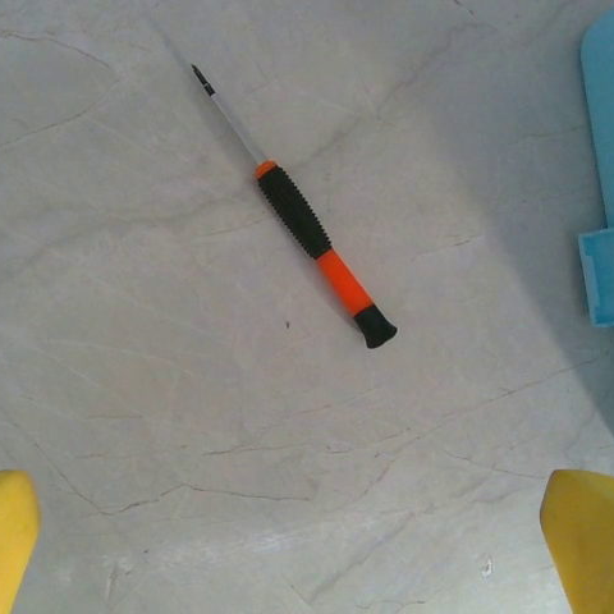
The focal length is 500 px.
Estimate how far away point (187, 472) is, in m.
0.223
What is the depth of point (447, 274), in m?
0.243
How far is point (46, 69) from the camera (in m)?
0.203
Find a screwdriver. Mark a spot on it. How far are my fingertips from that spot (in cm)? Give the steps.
Where the fingertips would meet: at (289, 498), depth ≈ 9.3 cm
Screwdriver: at (276, 186), depth ≈ 21.4 cm
Ahead = object depth − fingertip depth = 21.4 − 9.3 = 12.1 cm
Right of the fingertips ≈ -0.4 cm
Down from the fingertips ≈ -8.7 cm
Straight-line distance = √(ahead² + right² + down²) = √(12.1² + (-0.4)² + (-8.7)²) = 14.9 cm
